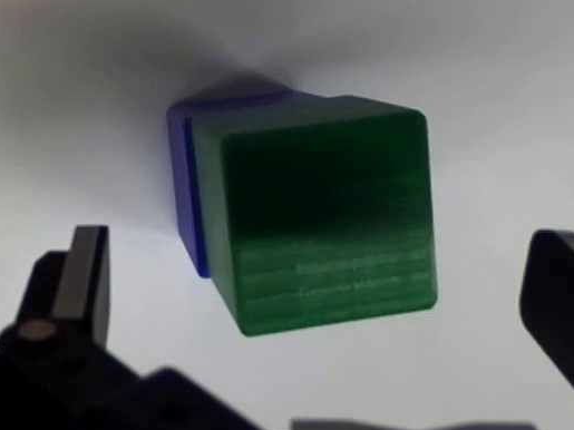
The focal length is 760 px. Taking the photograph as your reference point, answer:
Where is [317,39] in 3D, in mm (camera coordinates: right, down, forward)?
(10, -64, 277)

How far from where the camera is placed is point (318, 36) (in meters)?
0.28

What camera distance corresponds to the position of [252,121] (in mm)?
192

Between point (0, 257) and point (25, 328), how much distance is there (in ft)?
0.55

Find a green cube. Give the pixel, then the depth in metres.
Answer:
(331,227), 0.183 metres

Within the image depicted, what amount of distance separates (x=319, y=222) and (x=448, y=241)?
5.40 inches

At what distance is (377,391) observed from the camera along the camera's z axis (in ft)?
1.03

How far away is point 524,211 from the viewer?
314 mm

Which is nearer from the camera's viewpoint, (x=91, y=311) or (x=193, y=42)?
(x=91, y=311)

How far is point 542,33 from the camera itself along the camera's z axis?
0.30 metres

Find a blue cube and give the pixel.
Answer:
(192, 194)

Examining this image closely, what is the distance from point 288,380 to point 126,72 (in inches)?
5.24

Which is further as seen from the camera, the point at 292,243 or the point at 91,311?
the point at 292,243

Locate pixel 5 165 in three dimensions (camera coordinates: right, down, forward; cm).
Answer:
(-9.9, -1.7, 25.7)

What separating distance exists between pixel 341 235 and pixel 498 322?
0.519 ft

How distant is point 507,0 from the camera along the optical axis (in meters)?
0.29

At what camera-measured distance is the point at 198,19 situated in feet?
0.86

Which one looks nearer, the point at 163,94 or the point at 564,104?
the point at 163,94

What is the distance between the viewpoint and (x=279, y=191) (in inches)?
7.02
